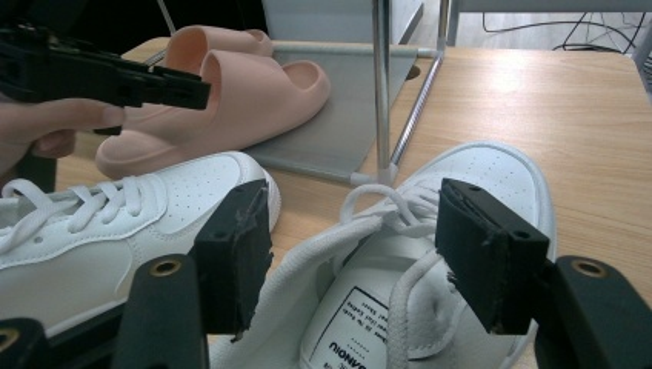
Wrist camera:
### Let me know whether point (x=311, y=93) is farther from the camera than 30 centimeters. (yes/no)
yes

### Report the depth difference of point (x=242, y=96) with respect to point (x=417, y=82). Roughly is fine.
about -9 centimeters

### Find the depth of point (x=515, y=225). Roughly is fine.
about 7 centimeters

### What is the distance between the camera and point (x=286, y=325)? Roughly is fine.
about 16 centimeters

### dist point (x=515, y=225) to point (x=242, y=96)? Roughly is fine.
about 29 centimeters

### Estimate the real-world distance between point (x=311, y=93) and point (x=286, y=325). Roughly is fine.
about 27 centimeters

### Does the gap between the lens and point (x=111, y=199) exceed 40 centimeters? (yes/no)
no

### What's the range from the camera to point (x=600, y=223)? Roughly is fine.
about 24 centimeters

